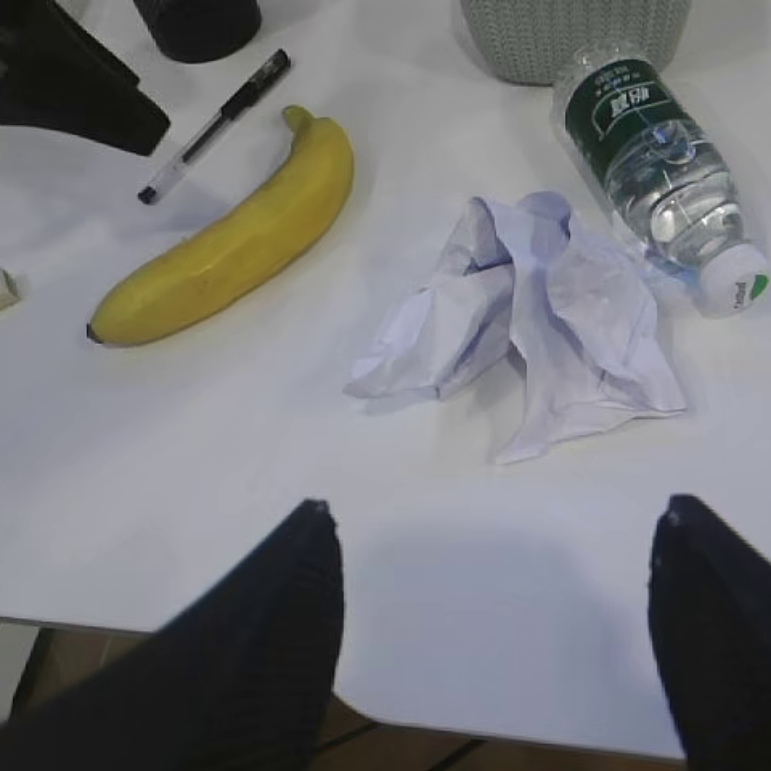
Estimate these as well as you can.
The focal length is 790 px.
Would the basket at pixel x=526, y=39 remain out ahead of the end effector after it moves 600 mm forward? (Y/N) N
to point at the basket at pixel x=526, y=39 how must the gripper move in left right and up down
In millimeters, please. Move 29 mm right and 50 mm up to align with the basket at pixel x=526, y=39.
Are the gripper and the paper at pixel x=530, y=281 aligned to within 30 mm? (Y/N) N
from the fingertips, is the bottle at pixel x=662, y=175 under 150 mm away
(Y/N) N
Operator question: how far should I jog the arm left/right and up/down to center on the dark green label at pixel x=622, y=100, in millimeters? Move the gripper 76 mm right and 23 mm up.
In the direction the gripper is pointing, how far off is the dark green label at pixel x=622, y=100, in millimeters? About 336 mm.
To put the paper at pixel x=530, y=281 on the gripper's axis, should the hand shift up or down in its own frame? To aim directly at the paper at pixel x=530, y=281, the end effector must shift, in its own frame, down.
